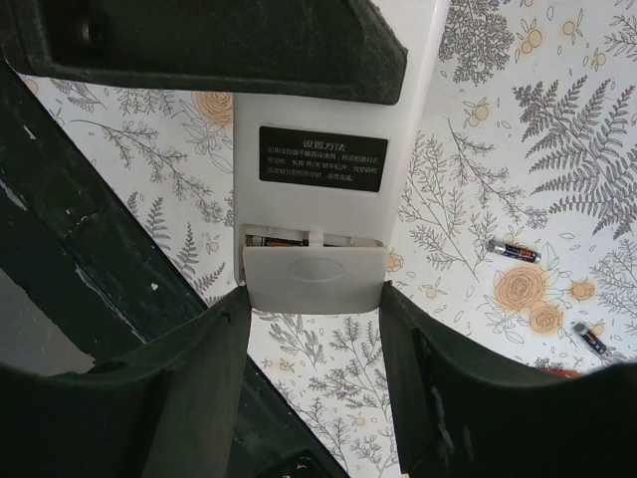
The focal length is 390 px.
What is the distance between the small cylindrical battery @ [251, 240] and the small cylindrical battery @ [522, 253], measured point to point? ~26.2 centimetres
